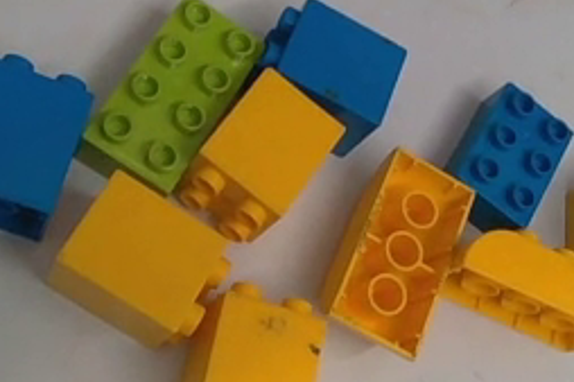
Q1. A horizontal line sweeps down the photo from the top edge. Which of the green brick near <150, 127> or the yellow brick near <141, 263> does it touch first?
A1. the green brick

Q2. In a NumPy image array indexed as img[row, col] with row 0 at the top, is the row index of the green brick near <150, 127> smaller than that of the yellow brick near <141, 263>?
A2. yes

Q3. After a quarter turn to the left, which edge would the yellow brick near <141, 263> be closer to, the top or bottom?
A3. bottom

